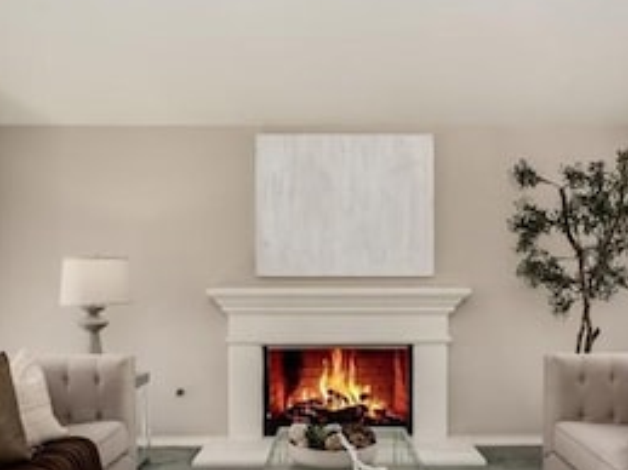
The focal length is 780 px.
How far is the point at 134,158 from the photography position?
5.73 metres

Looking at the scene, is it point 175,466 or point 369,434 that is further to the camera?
point 175,466

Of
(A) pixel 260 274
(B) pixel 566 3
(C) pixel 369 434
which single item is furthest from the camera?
(A) pixel 260 274

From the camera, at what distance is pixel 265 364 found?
216 inches

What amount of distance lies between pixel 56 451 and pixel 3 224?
2.79 m

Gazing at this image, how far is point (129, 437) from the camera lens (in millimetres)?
4219

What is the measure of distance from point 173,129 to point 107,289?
4.66 feet

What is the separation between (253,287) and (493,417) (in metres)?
1.98

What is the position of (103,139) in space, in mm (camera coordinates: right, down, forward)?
(-1515, -682, 5755)

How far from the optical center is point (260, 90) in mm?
5413

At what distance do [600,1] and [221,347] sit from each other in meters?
3.37

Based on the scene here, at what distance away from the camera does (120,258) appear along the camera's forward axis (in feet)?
17.6

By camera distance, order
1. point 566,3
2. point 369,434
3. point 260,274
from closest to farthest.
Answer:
point 369,434
point 566,3
point 260,274

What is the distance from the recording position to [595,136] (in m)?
5.66

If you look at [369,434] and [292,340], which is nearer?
[369,434]

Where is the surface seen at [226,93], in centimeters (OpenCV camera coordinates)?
(-59, -96, 543)

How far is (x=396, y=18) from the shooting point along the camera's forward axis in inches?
190

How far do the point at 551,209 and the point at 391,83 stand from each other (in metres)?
1.48

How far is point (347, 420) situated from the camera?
3.57 m

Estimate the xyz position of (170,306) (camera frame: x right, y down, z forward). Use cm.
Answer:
(-103, 52, 566)

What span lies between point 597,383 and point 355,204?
7.20ft

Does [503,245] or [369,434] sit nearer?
[369,434]

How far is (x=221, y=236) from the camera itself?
567 centimetres
